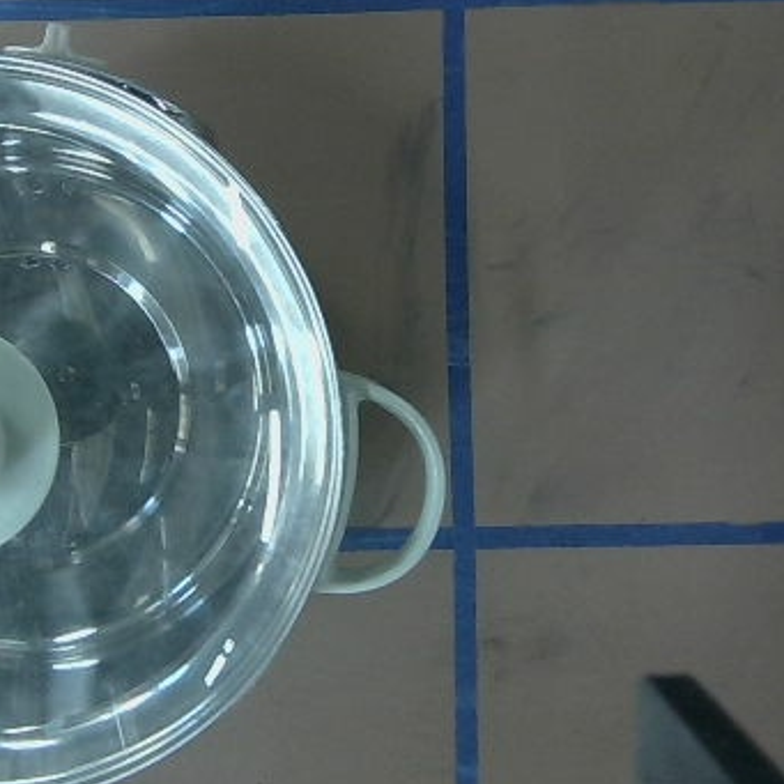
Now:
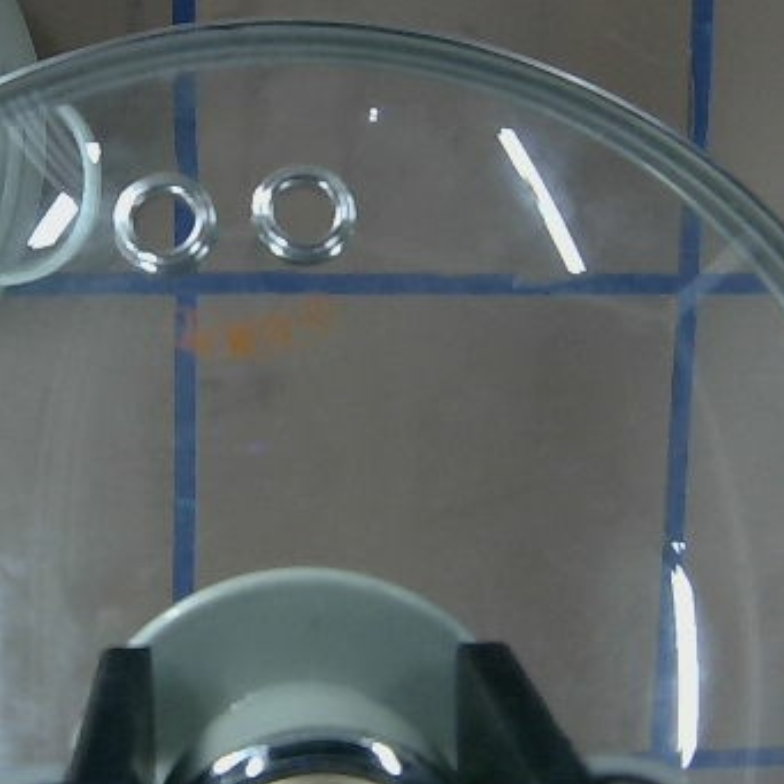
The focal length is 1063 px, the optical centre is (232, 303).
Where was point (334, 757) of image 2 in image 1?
moved
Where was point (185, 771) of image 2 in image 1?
moved
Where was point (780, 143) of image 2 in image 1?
out of view
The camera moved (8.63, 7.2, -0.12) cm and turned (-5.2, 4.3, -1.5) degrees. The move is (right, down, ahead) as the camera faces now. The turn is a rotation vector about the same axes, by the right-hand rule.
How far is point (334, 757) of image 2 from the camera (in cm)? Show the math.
Match in image 1: it moved, so can't triangulate
Estimated depth ≈ 12.8 cm
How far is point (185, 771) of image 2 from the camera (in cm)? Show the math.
Match in image 1: it moved, so can't triangulate
Estimated depth ≈ 13.5 cm
